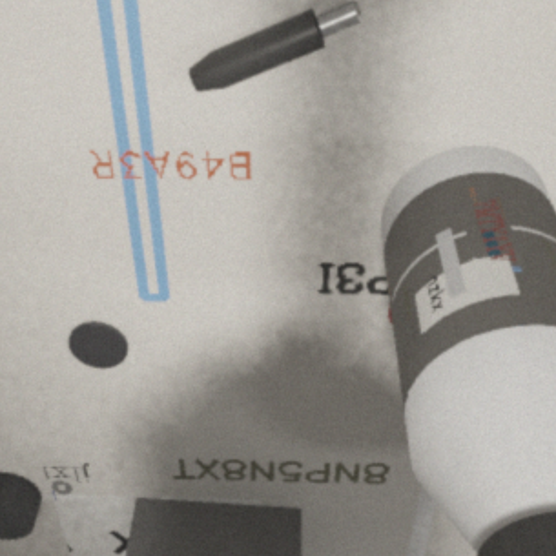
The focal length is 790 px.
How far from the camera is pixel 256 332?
0.908 feet

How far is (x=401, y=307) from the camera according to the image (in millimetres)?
203

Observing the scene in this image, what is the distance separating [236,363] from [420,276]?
0.342 feet

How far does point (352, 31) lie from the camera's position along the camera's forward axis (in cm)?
21.4

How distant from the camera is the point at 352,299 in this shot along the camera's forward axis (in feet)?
0.88

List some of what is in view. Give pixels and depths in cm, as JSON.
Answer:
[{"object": "coin", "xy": [97, 345], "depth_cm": 27.9}, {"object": "bottle", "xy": [516, 401], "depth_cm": 15.7}, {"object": "cap", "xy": [4, 505], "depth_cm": 31.6}, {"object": "plug", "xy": [270, 48], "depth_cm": 20.7}]

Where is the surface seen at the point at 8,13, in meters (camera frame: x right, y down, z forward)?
(-0.070, -0.068, 0.212)

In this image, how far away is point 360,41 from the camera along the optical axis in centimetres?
21.5

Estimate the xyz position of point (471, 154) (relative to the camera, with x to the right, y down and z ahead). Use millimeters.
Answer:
(54, -34, 229)

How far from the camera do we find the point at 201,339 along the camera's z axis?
0.916 ft

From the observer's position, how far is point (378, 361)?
284mm

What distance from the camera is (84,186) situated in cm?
24.3
